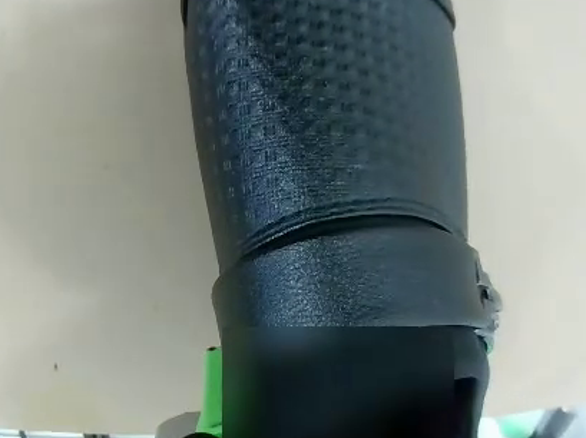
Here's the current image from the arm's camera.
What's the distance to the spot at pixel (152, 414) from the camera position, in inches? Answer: around 9.9 inches
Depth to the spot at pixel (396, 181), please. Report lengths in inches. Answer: around 4.3 inches
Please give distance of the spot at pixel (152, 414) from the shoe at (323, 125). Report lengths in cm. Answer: around 20.4 centimetres
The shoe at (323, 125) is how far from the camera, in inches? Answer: around 4.3 inches
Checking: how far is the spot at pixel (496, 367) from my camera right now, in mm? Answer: around 282 millimetres
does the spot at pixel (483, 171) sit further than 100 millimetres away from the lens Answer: yep
